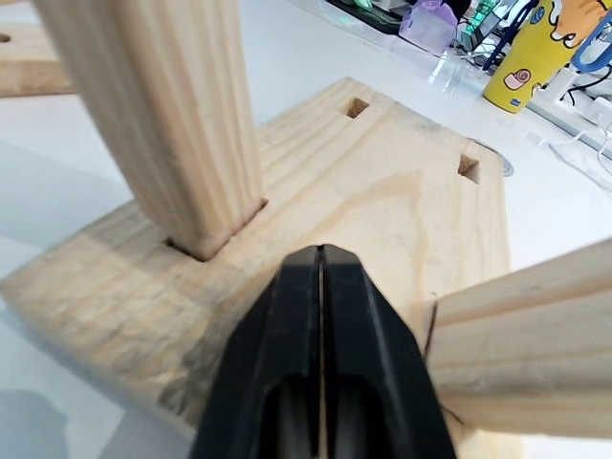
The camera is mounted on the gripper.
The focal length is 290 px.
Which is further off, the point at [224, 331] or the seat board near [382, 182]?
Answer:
seat board near [382, 182]
